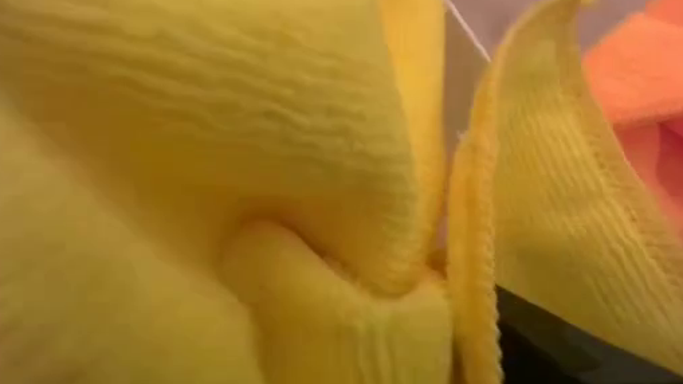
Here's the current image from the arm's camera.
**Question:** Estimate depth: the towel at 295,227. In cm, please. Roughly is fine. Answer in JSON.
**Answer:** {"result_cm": 7}

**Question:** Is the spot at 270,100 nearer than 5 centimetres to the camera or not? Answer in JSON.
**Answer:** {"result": false}

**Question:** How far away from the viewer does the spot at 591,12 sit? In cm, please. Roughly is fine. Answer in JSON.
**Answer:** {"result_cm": 24}

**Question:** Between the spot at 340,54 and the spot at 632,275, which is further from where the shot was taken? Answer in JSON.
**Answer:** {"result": "spot at 632,275"}

